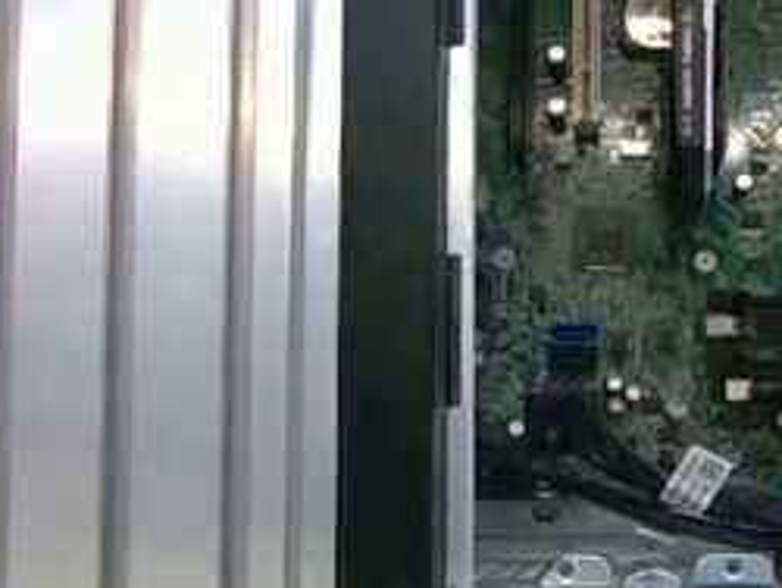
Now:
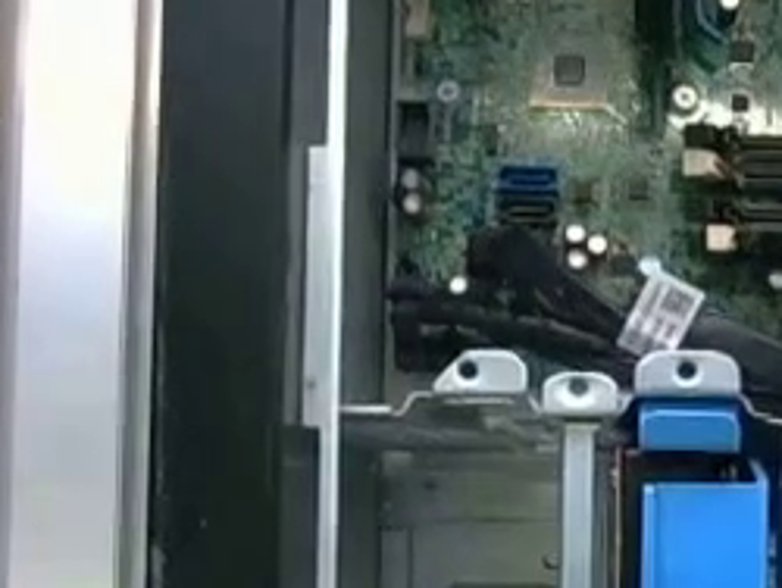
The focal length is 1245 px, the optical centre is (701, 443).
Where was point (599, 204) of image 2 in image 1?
[632, 354]
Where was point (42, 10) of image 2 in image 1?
[147, 180]
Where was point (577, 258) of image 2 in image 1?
[616, 404]
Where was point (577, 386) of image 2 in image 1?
[649, 581]
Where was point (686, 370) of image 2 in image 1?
[733, 567]
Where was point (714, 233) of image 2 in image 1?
[732, 385]
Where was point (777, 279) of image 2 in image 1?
out of view
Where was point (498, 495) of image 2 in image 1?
out of view
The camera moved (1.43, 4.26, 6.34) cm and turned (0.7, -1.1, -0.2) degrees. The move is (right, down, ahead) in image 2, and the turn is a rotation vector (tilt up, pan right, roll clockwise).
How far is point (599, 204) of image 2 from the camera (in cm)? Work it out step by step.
Match in image 1: (632, 354)
Lens distortion: small
Corrected for the turn = (632, 354) rotated by (-0.7, 1.1, 0.2) degrees = (656, 369)
Disparity in y = 369 - 204 = 165 px
Pixels from centre = 369 - 443 = -74 px
Depth = (focal length · move down - pixels from centre · move ahead) / disparity = (1245 · 4.26 - (-74) · 6.34) / 165 = (5303.7 - (-469.16)) / 165 = 5772.86 / 165 = 35.0 cm
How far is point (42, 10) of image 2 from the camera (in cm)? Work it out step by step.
Match in image 1: (147, 180)
Lens distortion: too large to triangulate
Depth ≈ 36.2 cm
